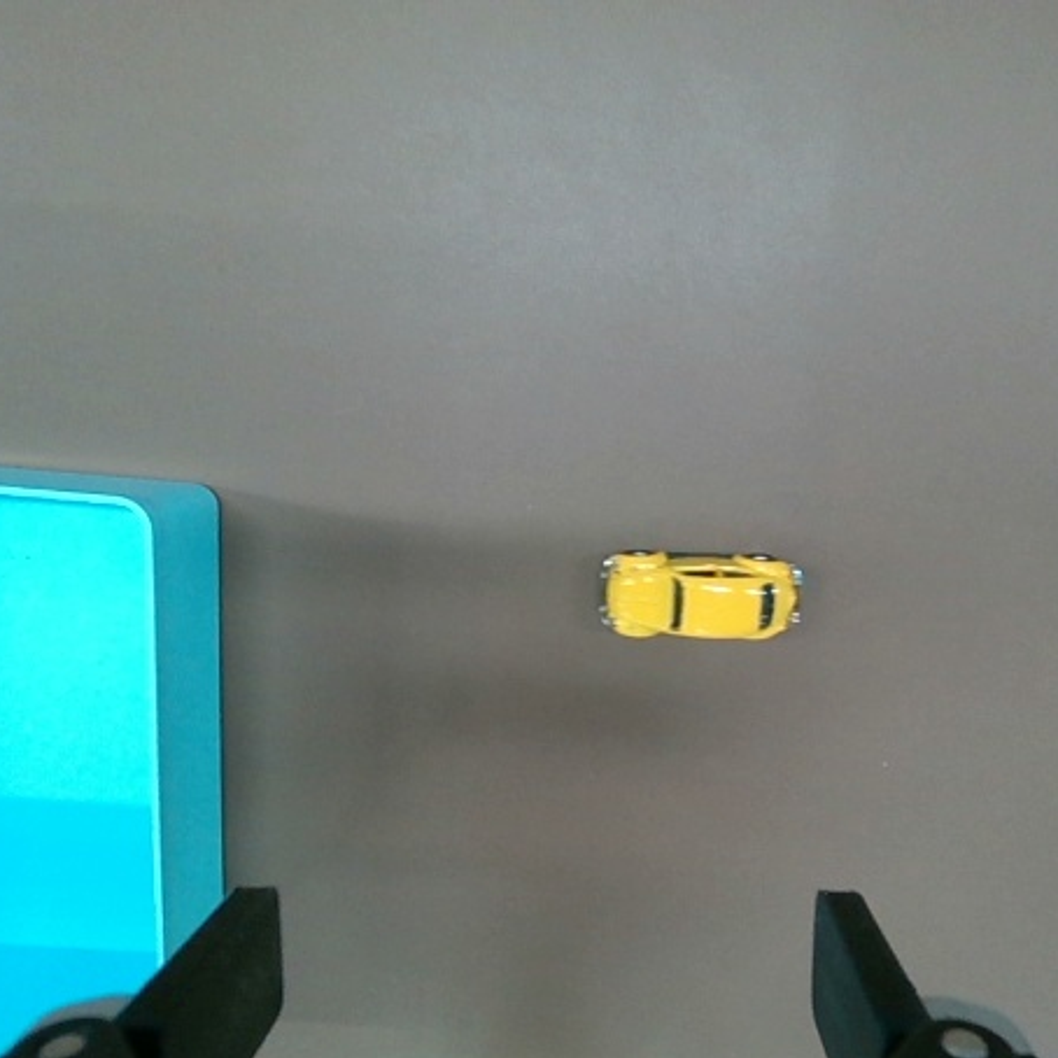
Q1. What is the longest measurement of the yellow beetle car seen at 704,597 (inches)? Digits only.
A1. 4.1

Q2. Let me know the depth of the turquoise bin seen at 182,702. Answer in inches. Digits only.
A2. 18.1

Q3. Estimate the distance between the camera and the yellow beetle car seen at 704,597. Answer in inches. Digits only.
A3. 17.9

